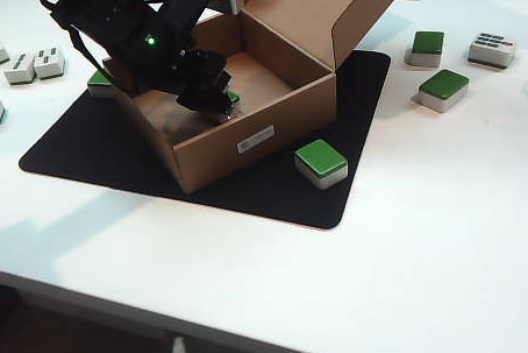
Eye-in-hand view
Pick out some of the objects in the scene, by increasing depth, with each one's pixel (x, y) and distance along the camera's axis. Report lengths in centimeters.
- white mahjong tile: [498, 51], 59.7 cm
- black mat: [93, 142], 60.1 cm
- white mahjong tile: [49, 63], 70.6 cm
- white mahjong tile: [20, 69], 70.7 cm

